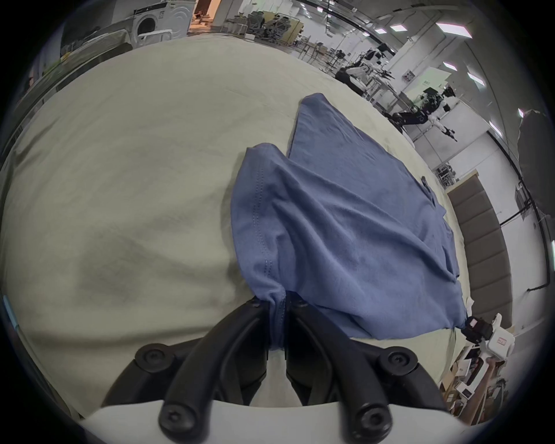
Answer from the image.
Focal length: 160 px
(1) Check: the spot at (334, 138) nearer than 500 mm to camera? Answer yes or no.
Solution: Yes
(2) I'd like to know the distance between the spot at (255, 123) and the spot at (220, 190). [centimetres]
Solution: My estimate is 9.0 cm.
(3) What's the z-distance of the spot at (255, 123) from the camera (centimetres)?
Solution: About 14.9 cm.
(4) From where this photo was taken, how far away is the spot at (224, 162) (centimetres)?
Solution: The depth is 11.9 cm.
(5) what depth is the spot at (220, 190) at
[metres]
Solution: Approximately 0.111 m.
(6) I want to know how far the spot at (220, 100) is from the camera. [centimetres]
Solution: Looks like 14.6 cm.
